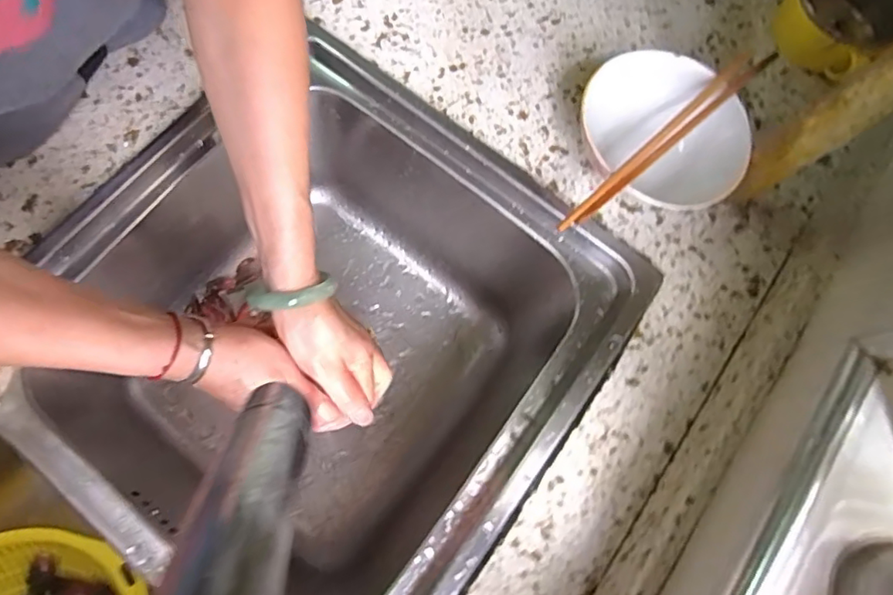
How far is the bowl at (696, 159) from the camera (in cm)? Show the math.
Edges: (580, 130), (752, 130)
Actual size ≈ 14.3 cm
Apparent size = 752 - 580 = 172 px
Focal length ≈ 570 px
Distance from the camera = focal length × actual size / apparent size = 570 × 14.3 / 172 = 47.4 cm
